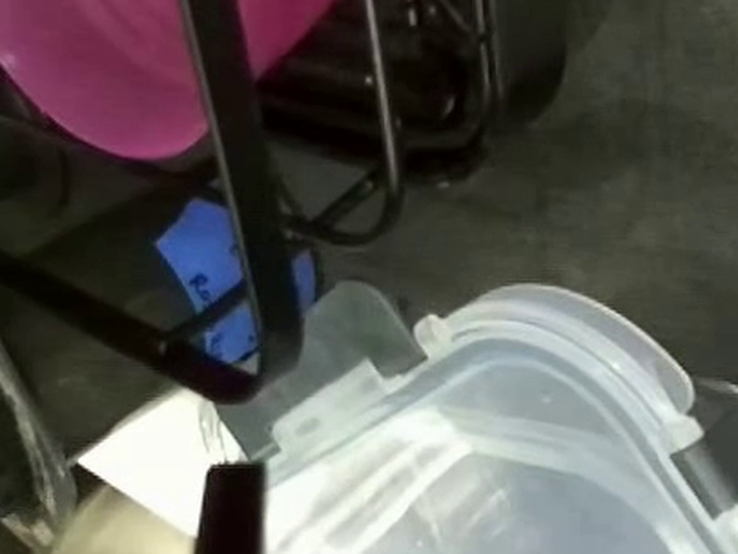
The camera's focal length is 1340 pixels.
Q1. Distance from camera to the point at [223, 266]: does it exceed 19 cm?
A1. yes

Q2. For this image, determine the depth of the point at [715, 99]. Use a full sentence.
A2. In this image, the depth of the point at [715, 99] is roughly 30.4 cm.

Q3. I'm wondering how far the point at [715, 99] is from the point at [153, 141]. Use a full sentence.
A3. The 3D distance between the point at [153, 141] and the point at [715, 99] comes to 12.5 cm.

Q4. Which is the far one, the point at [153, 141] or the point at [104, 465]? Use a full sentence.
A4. Of the point at [153, 141] and the point at [104, 465], the more distant from the viewpoint is the point at [104, 465].

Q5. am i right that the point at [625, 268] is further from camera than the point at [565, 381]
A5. yes

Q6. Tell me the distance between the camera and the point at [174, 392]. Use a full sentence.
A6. From the lens, the point at [174, 392] is about 42.8 cm away.

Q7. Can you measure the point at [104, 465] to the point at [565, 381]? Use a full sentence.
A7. The Euclidean distance from the point at [104, 465] to the point at [565, 381] measures 25.5 cm.

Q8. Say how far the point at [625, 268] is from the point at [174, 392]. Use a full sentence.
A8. Measured in 3D, the distance from the point at [625, 268] to the point at [174, 392] is 15.7 cm.

